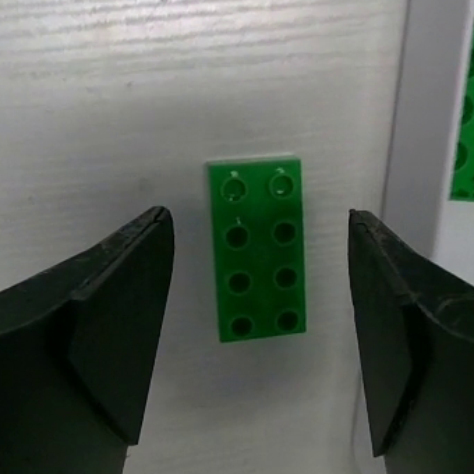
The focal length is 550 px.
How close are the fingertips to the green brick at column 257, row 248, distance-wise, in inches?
1.4 in
